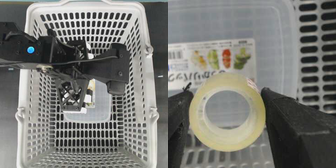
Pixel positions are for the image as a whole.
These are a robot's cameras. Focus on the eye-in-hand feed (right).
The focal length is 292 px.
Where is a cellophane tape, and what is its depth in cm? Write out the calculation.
Pixel: (227, 137)
Opposite edges: (189, 112), (265, 112)
Size in pixels = 265 - 189 = 76 px
Physical size: about 3.8 cm
Distance = focal length * physical size / size in pixels = 292 * 3.8 / 76 = 14.6 cm
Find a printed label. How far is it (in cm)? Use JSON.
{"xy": [215, 60], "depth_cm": 32.7}
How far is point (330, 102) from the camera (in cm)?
42.4
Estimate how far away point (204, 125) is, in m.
0.150
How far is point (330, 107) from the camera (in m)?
0.434
